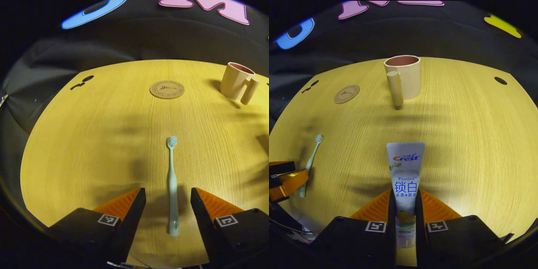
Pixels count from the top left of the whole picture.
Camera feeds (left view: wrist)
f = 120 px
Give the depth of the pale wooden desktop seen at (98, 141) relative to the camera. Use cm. 22.7
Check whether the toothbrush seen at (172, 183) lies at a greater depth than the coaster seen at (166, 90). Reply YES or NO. NO.
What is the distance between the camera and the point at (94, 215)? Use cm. 7.4
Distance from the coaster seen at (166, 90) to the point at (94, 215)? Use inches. 12.5
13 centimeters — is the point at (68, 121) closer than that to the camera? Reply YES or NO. NO.
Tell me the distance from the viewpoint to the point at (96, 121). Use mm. 262
